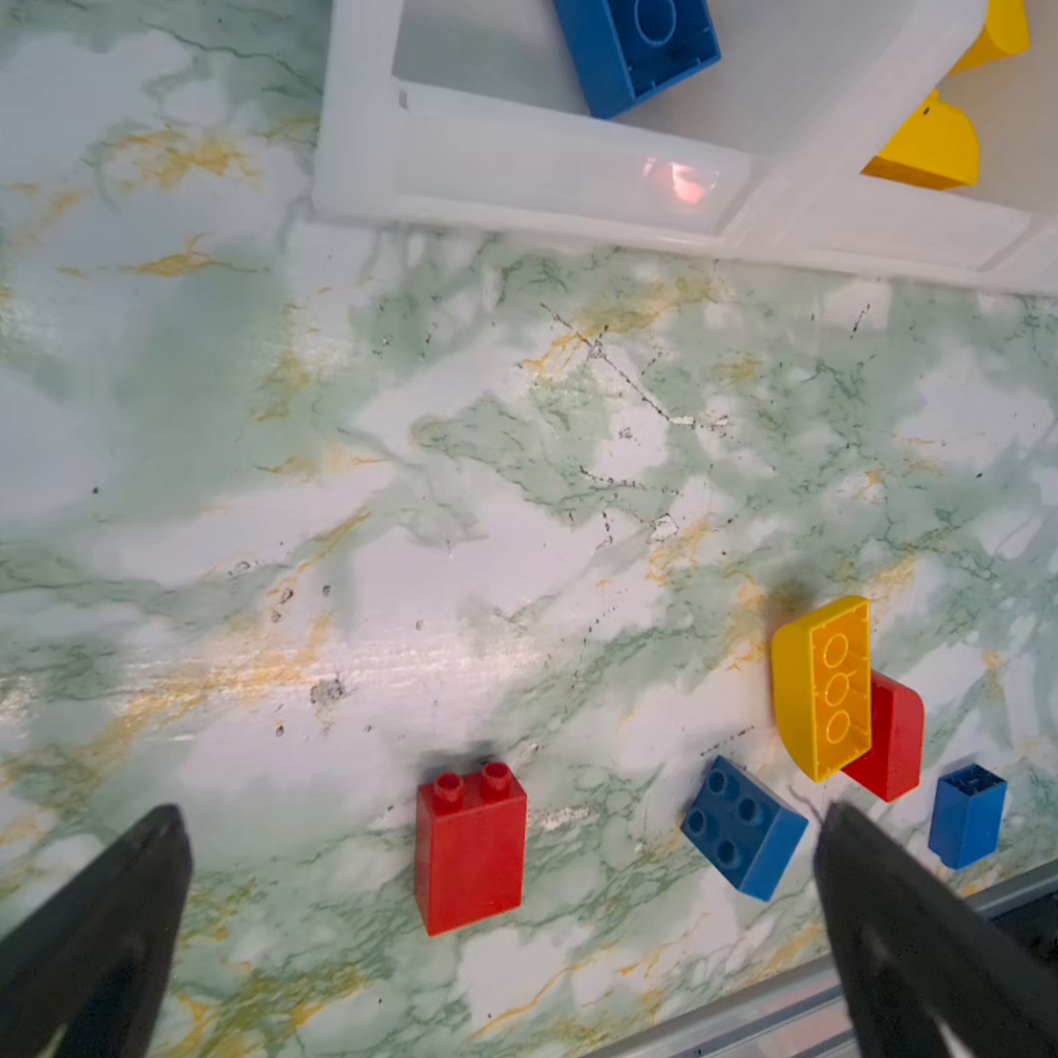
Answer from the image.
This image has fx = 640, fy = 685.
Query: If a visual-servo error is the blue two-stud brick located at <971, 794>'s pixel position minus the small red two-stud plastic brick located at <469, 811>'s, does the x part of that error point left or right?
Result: right
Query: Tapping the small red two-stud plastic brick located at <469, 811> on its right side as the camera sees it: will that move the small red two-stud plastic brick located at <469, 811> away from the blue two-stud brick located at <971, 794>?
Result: yes
